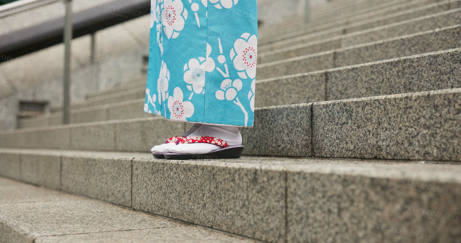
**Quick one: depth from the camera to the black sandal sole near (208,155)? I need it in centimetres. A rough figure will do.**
The black sandal sole near (208,155) sits about 161 cm away.

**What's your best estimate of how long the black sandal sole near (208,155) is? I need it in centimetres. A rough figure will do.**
I'd say 23 cm.

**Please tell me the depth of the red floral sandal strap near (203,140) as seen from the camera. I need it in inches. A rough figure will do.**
I'd estimate 63 in.

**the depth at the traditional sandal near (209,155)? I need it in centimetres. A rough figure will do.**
The traditional sandal near (209,155) sits about 161 cm away.

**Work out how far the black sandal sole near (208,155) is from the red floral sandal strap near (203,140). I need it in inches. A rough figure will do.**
About 2 in, straight-line.

